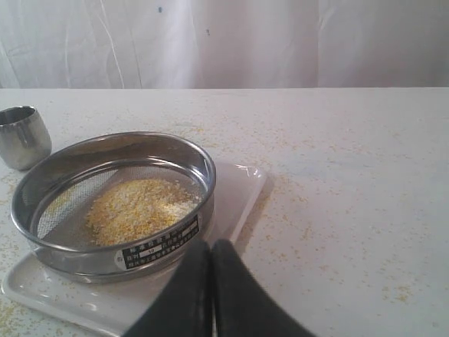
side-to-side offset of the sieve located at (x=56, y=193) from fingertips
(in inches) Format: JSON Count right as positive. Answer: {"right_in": -6.6}
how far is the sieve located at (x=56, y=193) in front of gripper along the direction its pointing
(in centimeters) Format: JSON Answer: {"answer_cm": 30.1}
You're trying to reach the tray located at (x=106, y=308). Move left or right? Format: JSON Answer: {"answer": "left"}
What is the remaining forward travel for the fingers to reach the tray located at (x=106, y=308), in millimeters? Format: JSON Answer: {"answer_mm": 159}
